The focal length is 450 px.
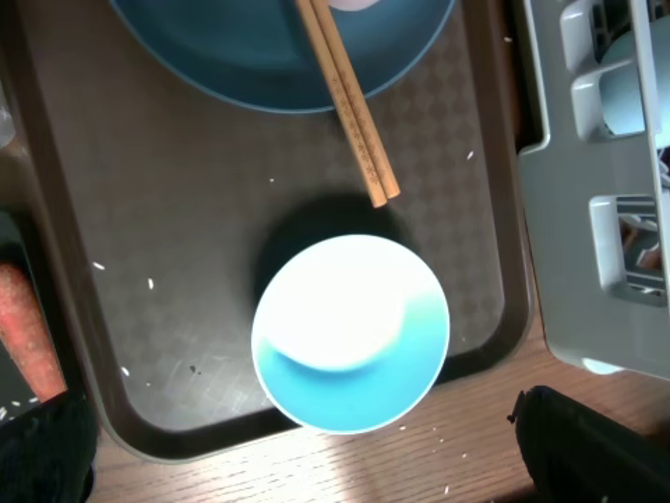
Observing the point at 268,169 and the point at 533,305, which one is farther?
the point at 533,305

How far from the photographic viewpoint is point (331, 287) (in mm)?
302

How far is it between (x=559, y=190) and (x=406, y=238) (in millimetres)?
102

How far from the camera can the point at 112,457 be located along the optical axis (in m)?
0.286

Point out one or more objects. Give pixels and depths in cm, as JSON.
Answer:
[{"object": "chopsticks", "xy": [348, 104], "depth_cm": 23.9}, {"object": "light blue bowl", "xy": [351, 333], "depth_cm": 31.2}, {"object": "dark blue dish", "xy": [244, 57], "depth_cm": 27.4}, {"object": "carrot", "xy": [21, 329], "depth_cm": 23.9}, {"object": "brown serving tray", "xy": [189, 238], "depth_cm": 28.0}]

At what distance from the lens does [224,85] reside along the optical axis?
24.9cm

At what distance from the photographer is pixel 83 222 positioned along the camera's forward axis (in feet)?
0.861

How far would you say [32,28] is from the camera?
0.799 ft

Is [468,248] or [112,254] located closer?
[112,254]

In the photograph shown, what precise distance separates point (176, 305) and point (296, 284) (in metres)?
0.078

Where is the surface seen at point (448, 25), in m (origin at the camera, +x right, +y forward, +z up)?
(0.075, 0.308, 0.151)

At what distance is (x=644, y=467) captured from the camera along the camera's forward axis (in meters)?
0.066

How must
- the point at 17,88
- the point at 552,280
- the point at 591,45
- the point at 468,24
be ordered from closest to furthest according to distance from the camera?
1. the point at 17,88
2. the point at 591,45
3. the point at 468,24
4. the point at 552,280

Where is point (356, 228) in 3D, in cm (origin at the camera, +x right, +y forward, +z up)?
(1.4, 30.7, 1.5)

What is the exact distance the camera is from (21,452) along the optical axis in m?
0.070

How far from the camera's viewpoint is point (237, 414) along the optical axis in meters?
0.302

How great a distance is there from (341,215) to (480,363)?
15.1 centimetres

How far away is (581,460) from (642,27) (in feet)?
0.785
